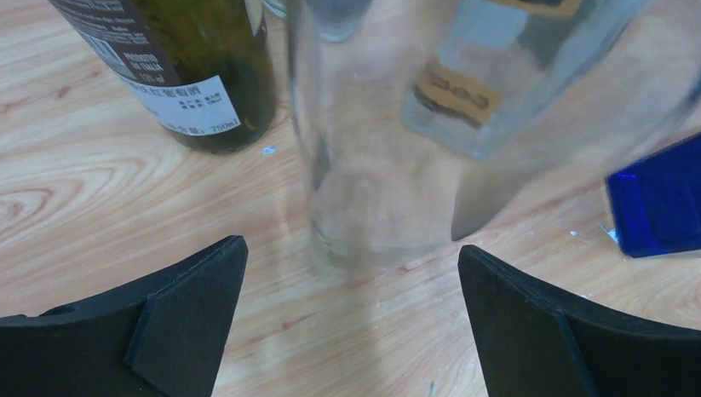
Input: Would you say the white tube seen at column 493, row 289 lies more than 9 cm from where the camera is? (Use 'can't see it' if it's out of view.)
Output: can't see it
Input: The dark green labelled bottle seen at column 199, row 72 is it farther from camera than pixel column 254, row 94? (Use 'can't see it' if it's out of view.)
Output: nope
